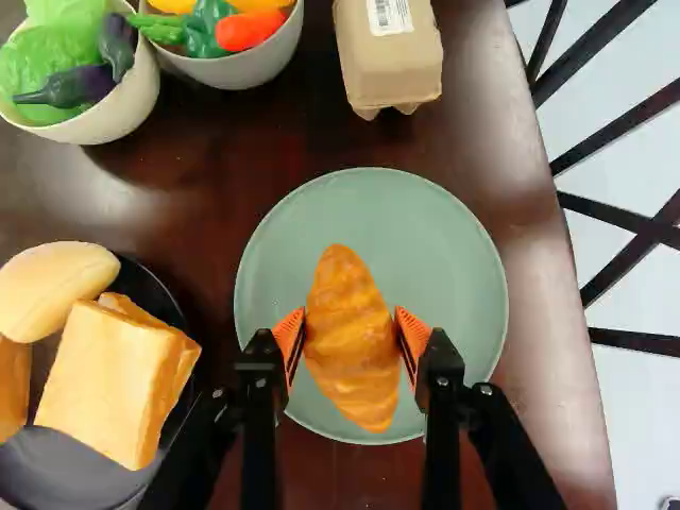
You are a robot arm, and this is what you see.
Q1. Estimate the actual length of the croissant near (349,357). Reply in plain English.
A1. I'd say 0.110 m.

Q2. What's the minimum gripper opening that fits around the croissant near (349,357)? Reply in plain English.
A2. 0.060 m wide.

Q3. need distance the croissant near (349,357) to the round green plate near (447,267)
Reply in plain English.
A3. About 0.146 m.

